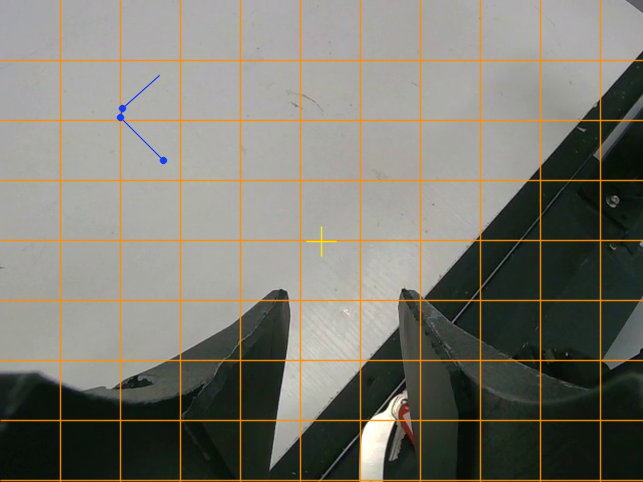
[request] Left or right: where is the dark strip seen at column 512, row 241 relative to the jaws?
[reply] right
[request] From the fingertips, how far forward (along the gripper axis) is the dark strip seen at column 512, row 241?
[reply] 21.0 centimeters
